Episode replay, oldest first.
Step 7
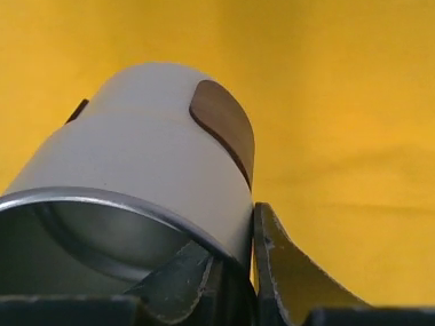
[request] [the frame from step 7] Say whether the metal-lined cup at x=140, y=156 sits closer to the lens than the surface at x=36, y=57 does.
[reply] Yep.
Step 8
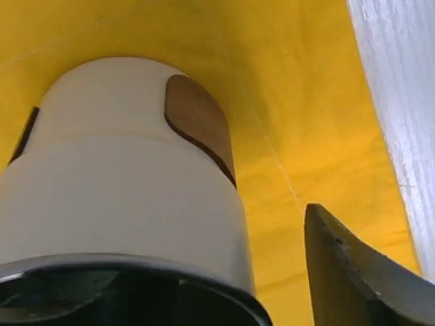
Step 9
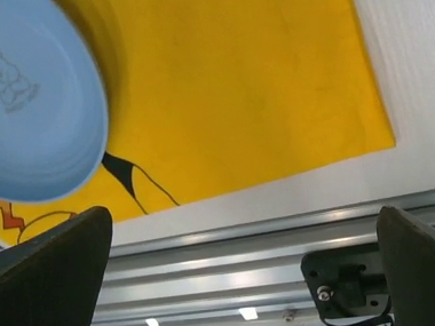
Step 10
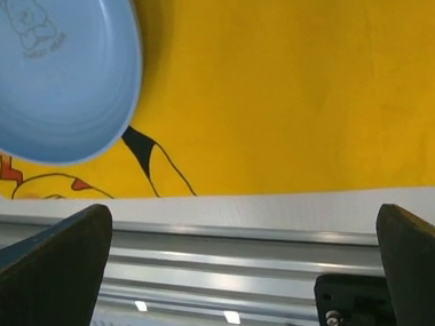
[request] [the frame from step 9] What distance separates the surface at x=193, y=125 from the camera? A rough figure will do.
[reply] 335 mm.
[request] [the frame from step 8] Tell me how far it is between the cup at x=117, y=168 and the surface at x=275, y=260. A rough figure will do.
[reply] 135 mm.
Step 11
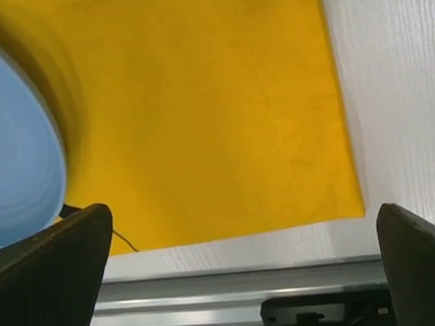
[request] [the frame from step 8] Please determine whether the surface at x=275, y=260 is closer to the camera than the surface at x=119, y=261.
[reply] Nope.
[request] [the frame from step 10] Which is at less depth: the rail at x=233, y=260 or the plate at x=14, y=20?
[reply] The plate.
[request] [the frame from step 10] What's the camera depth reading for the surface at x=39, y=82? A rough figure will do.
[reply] 334 mm.
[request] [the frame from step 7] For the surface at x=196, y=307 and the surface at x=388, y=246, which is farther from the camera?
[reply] The surface at x=388, y=246.
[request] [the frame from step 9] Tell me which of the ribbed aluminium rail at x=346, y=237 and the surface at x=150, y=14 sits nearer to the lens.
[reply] The surface at x=150, y=14.
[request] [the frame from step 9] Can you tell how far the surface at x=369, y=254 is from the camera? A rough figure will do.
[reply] 350 mm.
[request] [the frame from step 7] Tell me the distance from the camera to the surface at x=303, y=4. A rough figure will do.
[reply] 248 mm.
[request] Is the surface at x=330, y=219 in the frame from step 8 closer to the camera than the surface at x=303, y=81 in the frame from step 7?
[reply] Yep.
